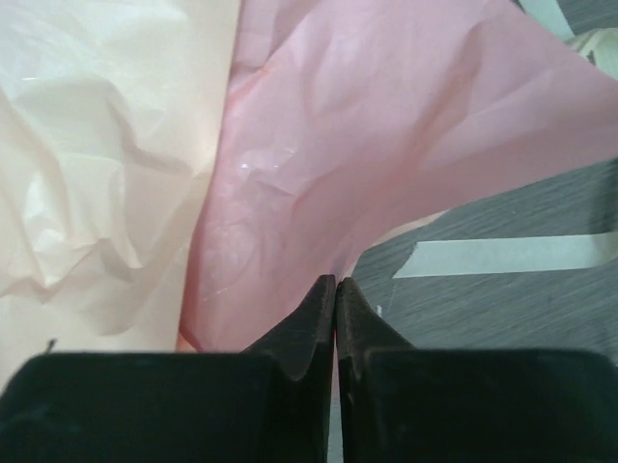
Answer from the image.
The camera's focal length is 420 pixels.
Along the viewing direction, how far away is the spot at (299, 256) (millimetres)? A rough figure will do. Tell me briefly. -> The depth is 270 mm.
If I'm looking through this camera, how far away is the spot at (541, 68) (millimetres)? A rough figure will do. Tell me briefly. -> Around 253 mm.
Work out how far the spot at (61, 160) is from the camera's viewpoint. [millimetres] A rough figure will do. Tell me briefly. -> The spot at (61, 160) sits about 239 mm away.
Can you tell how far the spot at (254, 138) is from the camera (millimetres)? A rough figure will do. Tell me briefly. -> 273 mm or so.
